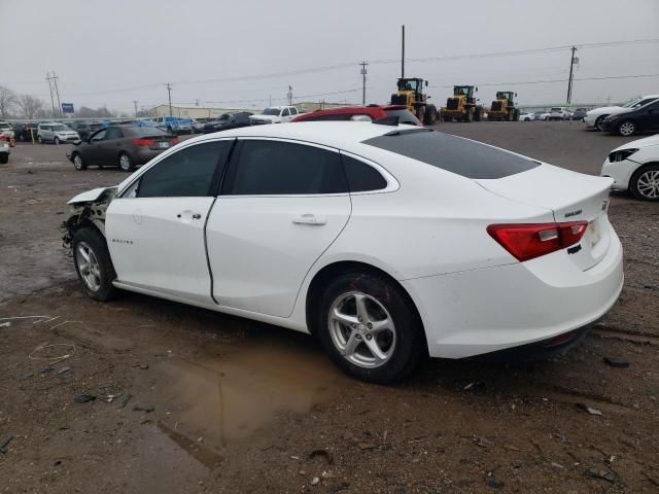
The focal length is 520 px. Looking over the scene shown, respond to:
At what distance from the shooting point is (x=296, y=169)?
3441 millimetres

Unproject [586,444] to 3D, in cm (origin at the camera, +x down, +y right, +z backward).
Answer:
(98, 128, -259)

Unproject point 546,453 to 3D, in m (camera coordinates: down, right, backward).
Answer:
(1.01, 1.06, -2.54)

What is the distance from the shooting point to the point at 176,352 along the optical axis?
3.83 meters

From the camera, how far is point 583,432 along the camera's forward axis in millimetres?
2684

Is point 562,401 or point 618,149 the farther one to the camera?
point 618,149

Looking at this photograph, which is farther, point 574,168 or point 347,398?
point 574,168

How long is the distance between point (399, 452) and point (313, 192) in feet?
5.24

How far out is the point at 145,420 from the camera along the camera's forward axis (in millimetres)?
2988

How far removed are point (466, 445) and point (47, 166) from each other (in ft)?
69.7

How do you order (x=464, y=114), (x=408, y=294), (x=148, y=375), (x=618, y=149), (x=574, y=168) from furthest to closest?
1. (x=464, y=114)
2. (x=574, y=168)
3. (x=618, y=149)
4. (x=148, y=375)
5. (x=408, y=294)

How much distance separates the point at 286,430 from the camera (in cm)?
283

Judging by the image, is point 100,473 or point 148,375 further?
point 148,375

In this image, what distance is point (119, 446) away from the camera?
276 centimetres

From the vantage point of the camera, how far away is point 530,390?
122 inches

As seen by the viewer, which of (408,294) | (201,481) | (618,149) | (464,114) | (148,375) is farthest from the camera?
(464,114)

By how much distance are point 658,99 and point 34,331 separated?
22.7 meters

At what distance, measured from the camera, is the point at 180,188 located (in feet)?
13.2

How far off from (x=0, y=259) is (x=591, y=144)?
63.2ft

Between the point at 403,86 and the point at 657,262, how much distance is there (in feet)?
86.0

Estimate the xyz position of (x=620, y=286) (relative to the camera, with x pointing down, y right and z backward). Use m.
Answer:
(0.24, 1.76, -3.16)

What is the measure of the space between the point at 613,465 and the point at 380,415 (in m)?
1.15

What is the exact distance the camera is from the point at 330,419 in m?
2.91
